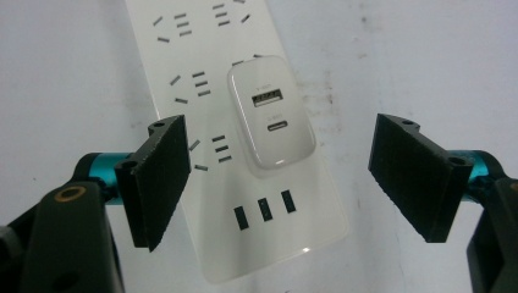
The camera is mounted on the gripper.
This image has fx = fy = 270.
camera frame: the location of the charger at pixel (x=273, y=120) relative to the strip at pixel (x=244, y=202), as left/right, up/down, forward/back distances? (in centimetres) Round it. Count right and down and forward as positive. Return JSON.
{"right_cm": 1, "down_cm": -4, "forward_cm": -4}
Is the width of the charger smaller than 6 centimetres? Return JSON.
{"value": true}
